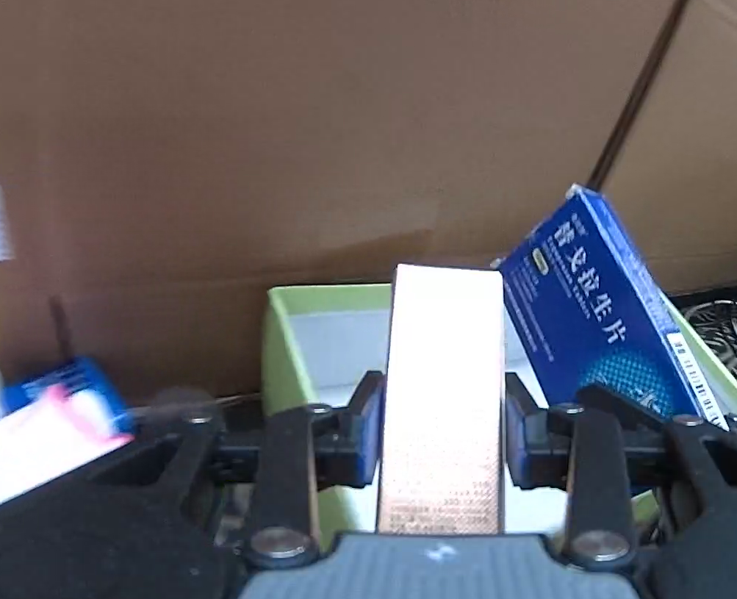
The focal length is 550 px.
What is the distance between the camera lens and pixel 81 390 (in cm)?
25.0

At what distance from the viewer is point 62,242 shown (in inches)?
8.60

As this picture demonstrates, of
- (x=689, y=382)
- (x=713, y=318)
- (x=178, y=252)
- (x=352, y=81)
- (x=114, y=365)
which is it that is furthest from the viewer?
(x=713, y=318)

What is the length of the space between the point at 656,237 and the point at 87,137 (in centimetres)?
43.4

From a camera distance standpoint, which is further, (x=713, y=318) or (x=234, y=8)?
(x=713, y=318)

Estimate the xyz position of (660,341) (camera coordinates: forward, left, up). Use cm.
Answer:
(17.2, -10.1, -1.6)

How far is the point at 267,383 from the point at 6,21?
0.772ft

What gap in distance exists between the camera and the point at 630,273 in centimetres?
18.3

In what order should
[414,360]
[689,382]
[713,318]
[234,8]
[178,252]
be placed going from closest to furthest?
[414,360] < [689,382] < [234,8] < [178,252] < [713,318]

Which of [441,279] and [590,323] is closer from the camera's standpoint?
[441,279]

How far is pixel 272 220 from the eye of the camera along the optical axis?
0.858 feet

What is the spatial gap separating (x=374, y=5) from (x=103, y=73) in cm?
11.4

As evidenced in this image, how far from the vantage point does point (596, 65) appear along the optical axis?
275mm

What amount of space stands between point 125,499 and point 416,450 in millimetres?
67

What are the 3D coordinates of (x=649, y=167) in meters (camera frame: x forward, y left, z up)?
(0.359, -0.207, 0.096)

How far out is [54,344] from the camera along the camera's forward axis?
251mm

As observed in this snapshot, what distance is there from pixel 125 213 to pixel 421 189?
0.500ft

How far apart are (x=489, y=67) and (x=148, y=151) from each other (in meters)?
0.166

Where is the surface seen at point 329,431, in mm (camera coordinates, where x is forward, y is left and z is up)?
(107, 8, -26)

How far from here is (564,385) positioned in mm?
211

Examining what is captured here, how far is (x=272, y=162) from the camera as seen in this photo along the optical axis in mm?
239

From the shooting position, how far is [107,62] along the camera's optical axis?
17.7 cm

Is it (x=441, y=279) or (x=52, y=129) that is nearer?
(x=441, y=279)
